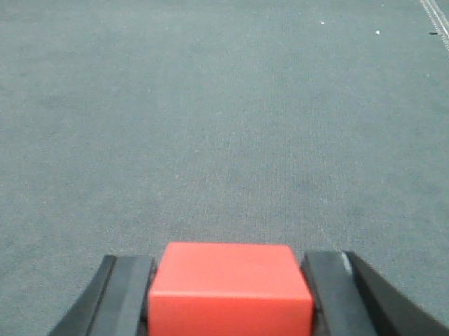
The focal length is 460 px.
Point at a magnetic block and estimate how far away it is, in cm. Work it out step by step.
Location: (230, 304)
Edge pixels: (149, 320), (310, 320)
Apparent span = 310 − 149 = 161 px
Physical span ≈ 3.1 cm
Depth = focal length × physical span ÷ apparent span = 460 × 3.1 ÷ 161 = 8.9 cm
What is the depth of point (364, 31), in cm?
77.3
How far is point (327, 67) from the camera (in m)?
0.69
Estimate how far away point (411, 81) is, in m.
0.65
